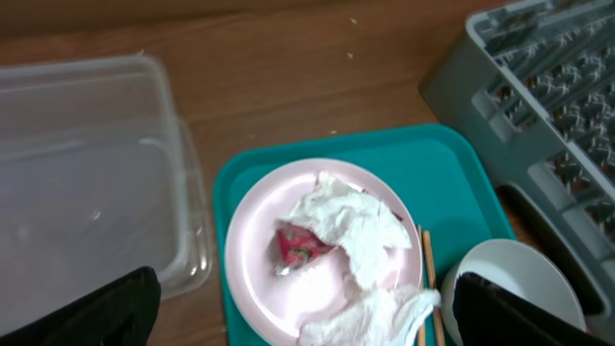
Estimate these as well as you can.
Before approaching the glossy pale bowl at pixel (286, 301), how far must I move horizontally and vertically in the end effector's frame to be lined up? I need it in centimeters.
It's 1.9 cm left and 15.8 cm down.

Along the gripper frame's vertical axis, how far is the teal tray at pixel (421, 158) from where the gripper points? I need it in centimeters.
You'd move 7.4 cm down.

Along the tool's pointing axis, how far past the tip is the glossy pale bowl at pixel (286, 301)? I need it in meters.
Roughly 0.134 m.

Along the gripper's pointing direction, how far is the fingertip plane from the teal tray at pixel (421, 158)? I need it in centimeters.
Roughly 27.0 cm ahead of the tips.

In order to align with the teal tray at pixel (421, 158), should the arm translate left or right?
Right, no doubt.

